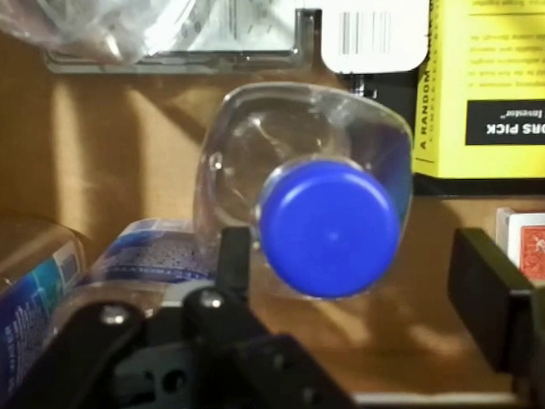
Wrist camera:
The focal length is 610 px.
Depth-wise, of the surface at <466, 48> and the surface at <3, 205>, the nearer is the surface at <466, 48>.
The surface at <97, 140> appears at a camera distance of 30.3 cm.
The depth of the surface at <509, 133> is 26.6 cm.
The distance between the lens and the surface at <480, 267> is 15.3 cm.
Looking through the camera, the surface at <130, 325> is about 11.2 cm away.
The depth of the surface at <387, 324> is 31.2 cm.
